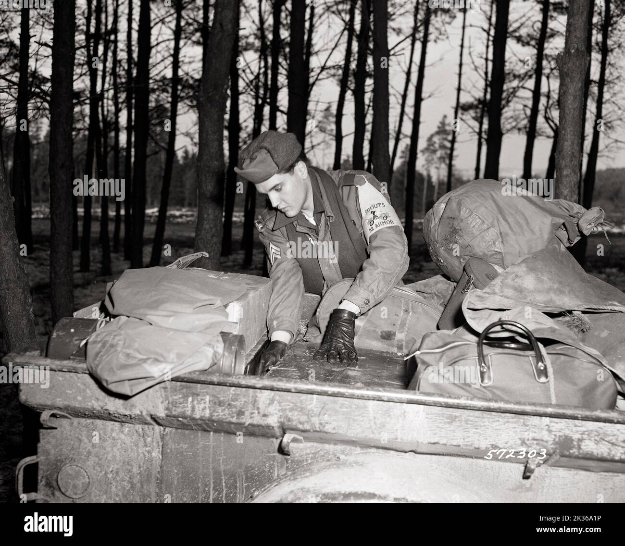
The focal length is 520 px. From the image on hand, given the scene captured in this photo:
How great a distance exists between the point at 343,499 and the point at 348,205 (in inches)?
69.9

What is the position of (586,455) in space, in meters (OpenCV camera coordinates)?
(0.96, 0.64, 1.81)

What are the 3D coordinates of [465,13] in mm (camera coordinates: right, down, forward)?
(5307, -9034, 17938)

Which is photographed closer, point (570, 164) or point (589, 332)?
point (589, 332)

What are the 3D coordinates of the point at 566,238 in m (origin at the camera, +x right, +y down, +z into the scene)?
(1.37, -0.19, 2.78)

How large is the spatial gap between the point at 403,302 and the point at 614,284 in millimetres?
13641

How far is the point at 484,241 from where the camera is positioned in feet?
8.79

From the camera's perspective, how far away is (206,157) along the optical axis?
226 inches

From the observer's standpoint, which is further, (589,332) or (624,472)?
(589,332)

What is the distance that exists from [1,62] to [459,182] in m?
55.4

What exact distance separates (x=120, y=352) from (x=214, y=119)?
4.29m

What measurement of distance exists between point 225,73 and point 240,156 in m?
3.36

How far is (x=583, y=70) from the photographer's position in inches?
170

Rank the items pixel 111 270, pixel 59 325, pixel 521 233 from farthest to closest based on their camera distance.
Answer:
pixel 111 270
pixel 521 233
pixel 59 325

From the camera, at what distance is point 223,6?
5762 millimetres

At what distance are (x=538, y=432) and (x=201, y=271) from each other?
1.76 metres

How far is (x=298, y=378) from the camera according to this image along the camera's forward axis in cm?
245

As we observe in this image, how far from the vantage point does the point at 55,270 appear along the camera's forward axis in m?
6.01

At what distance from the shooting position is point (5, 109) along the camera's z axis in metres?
6.33

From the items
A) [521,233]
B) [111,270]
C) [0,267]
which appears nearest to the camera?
[521,233]

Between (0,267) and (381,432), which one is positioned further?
(0,267)

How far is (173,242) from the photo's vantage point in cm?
2342

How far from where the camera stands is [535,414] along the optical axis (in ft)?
5.79
